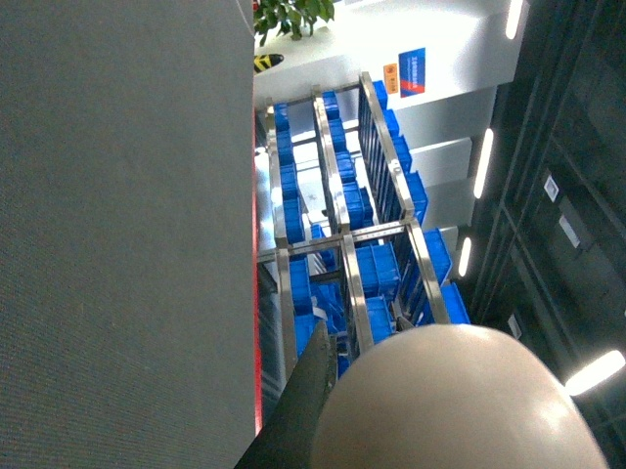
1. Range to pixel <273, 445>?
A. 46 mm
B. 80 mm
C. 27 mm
B. 80 mm
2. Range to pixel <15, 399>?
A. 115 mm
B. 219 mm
B. 219 mm
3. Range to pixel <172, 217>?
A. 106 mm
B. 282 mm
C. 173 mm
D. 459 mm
D. 459 mm
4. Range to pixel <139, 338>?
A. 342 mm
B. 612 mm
A. 342 mm
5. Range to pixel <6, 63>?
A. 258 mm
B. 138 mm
A. 258 mm
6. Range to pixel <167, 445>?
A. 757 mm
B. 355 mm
B. 355 mm
